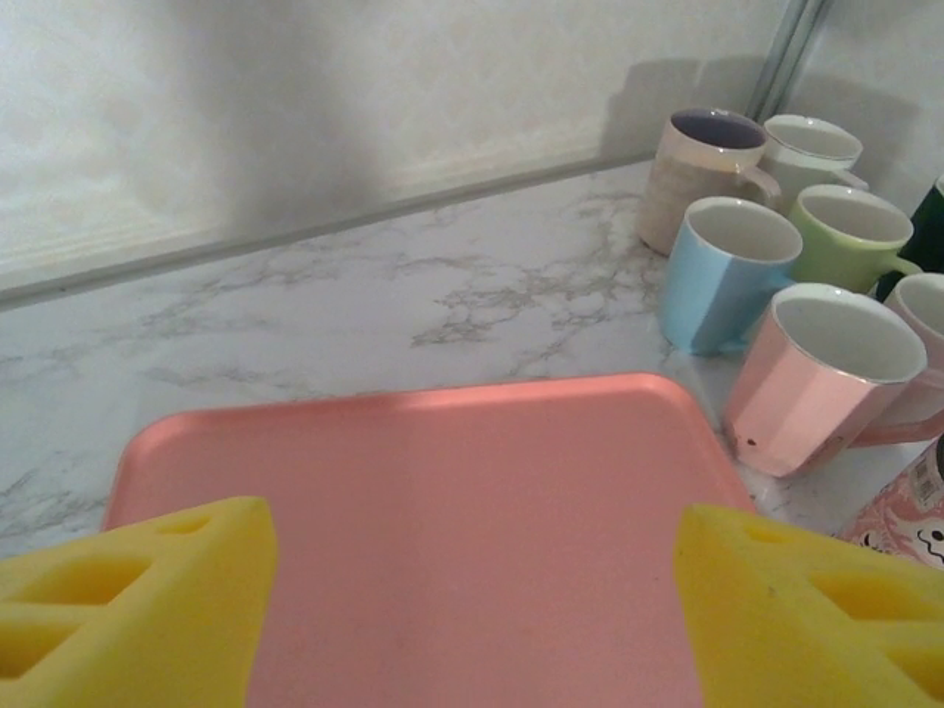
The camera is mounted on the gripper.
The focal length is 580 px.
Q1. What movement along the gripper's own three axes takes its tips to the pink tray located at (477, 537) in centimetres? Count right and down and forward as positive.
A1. (0.0, 19.0, 17.3)

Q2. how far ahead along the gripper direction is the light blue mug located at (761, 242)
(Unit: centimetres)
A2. 35.0

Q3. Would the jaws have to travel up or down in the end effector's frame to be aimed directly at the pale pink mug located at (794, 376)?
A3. down

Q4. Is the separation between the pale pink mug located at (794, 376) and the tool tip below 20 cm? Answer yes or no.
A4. No.

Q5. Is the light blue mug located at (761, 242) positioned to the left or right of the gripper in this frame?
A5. right

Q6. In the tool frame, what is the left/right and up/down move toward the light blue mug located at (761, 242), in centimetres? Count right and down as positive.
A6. (21.1, 6.8)

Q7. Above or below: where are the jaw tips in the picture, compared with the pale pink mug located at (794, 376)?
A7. Below.

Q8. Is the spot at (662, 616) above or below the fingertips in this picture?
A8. Below.

